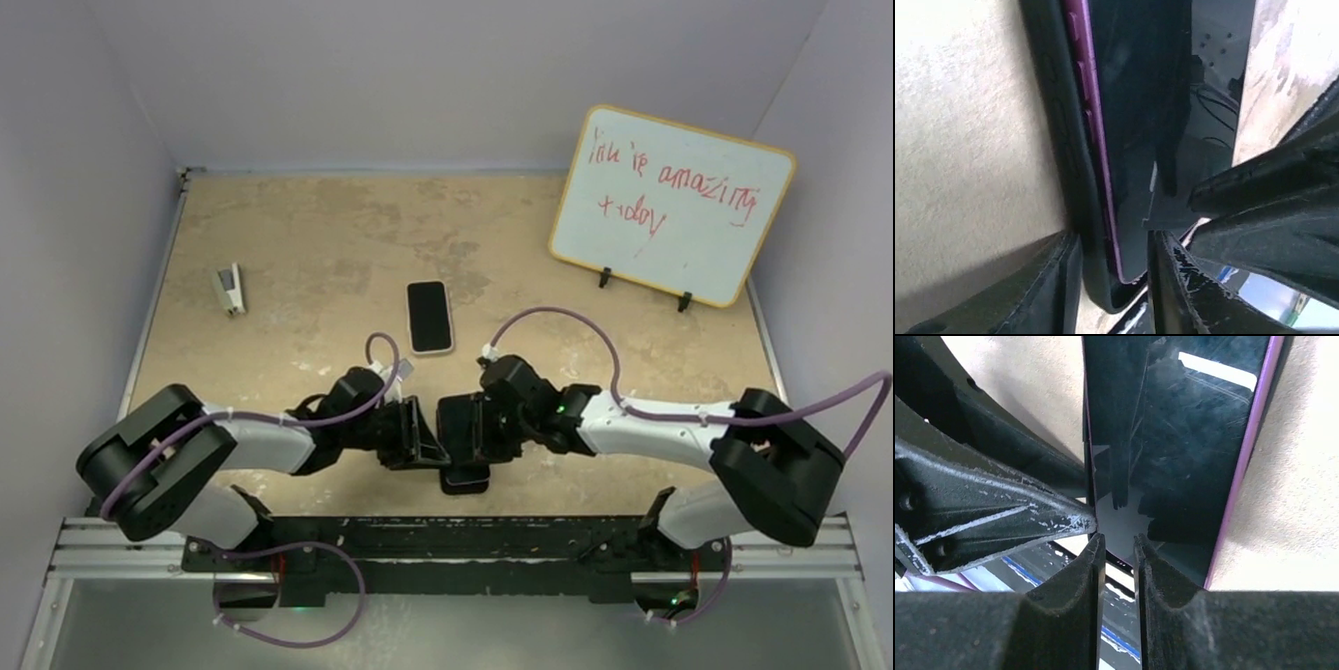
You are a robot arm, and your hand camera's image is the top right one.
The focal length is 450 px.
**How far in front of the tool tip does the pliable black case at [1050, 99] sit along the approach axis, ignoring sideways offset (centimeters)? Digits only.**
0.9

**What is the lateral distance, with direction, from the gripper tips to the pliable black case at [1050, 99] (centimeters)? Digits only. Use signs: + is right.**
-1.5

